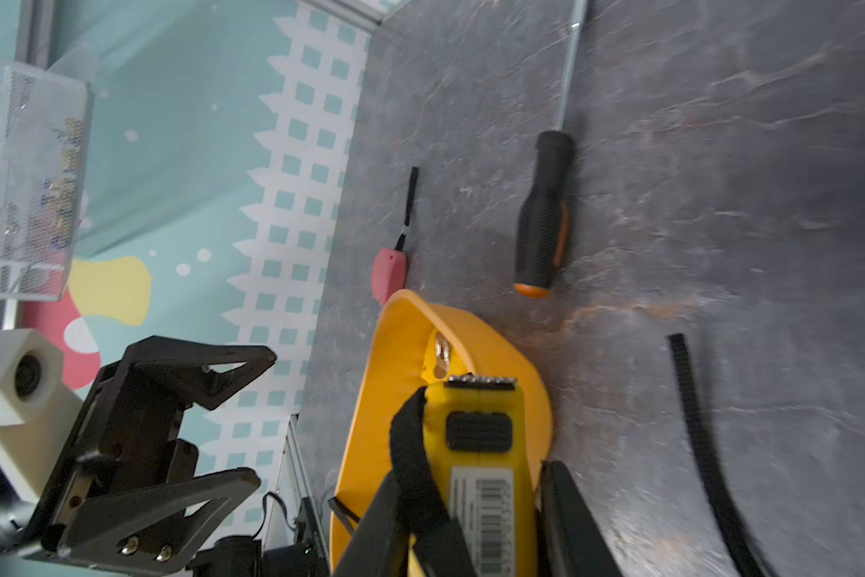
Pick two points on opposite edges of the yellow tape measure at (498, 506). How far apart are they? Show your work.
Physical size ≈ 1.7 cm
Edge pixels: (449, 512), (533, 503)
Size in the image = √((533 − 449)² + (512 − 503)²) = 84 px
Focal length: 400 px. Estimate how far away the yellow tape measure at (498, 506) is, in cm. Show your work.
Distance from the camera = focal length × physical size / size in the image = 400 × 1.7 / 84 = 8.1 cm
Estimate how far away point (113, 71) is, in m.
0.574
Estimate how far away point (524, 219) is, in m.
0.249
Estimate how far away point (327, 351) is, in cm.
66.5
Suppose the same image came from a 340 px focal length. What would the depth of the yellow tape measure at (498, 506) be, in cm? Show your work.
Distance from the camera = focal length × physical size / size in the image = 340 × 1.7 / 84 = 6.9 cm
